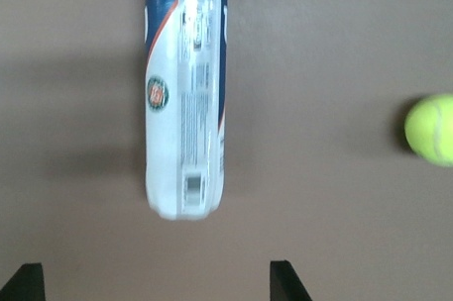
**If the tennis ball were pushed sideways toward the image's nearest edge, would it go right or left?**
Right

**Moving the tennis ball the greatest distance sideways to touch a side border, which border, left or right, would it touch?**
Left

